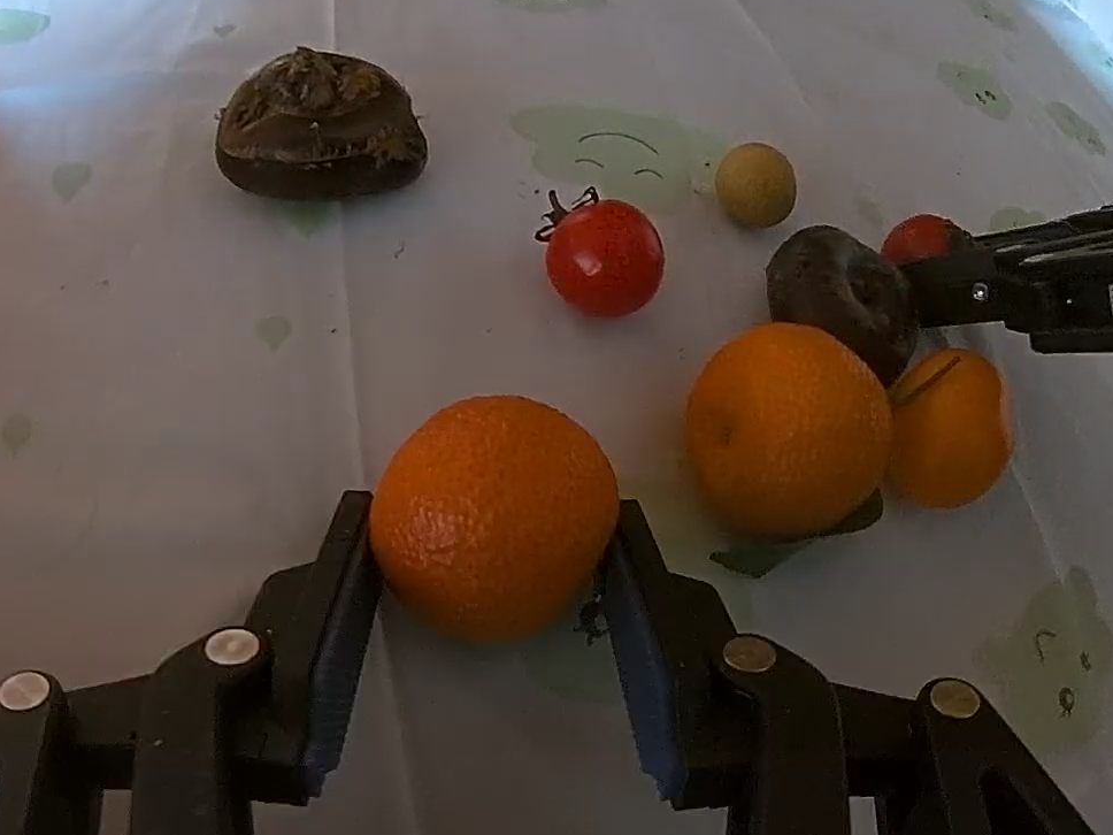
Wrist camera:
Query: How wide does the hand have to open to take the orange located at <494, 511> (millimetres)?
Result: The physical width of the orange located at <494, 511> comes out to 34 mm.
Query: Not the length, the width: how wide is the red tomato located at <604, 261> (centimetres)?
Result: Width-wise, the red tomato located at <604, 261> comes in at 2.6 cm.
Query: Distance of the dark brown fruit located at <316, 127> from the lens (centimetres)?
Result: From the lens, the dark brown fruit located at <316, 127> is about 15.1 cm away.
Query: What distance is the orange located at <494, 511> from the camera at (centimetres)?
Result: The orange located at <494, 511> lies at roughly 9.5 cm from the camera.
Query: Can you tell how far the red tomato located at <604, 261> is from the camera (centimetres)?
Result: The range from the camera to the red tomato located at <604, 261> is 14.7 cm.
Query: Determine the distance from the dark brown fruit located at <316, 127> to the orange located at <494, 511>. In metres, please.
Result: The real-world distance between the dark brown fruit located at <316, 127> and the orange located at <494, 511> is approximately 0.098 m.
